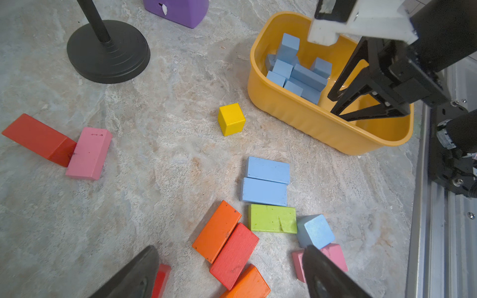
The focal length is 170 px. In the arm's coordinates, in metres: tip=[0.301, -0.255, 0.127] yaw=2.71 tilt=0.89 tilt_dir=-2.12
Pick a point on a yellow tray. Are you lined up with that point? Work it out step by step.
Yellow tray: at (322, 126)
Spot straight below the gripper: (219, 241)
Error right in the image ≈ 0.134 m
Error up in the image ≈ 0.132 m
Image right, in the arm's axes = (cos(yaw), sin(yaw)) = (cos(2.71), sin(2.71)) = (-0.908, 0.418)
Image up, in the arm's axes = (-sin(yaw), cos(yaw)) = (-0.418, -0.908)
Move = error right * image right + error up * image up = 0.134 * (-0.908, 0.418) + 0.132 * (-0.418, -0.908) = (-0.177, -0.064) m
Target = tip + move = (0.301, -0.255) + (-0.177, -0.064) = (0.124, -0.319) m
Distance to move = sqrt((-0.177)^2 + (-0.064)^2) = 0.188 m
Lined up (within 0.02 m)? 0.188 >= 0.02, so no
